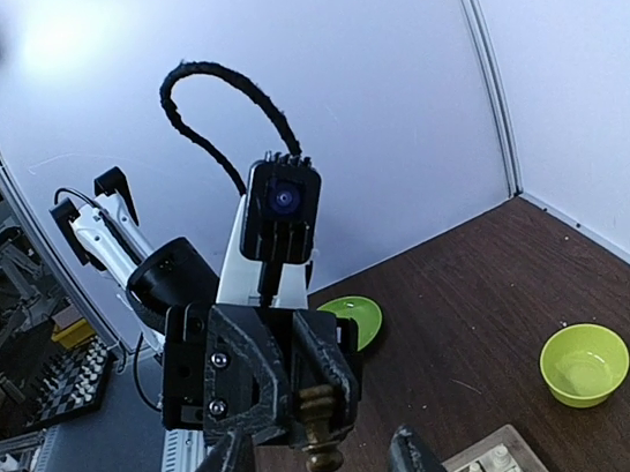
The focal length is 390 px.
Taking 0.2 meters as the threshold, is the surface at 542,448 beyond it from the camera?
Yes

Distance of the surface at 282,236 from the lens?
19.5 centimeters

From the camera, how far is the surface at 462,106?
76.1 centimeters

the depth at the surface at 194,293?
25.1 centimeters

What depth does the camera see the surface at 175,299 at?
24.6 centimeters

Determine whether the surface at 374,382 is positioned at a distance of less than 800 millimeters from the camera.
Yes

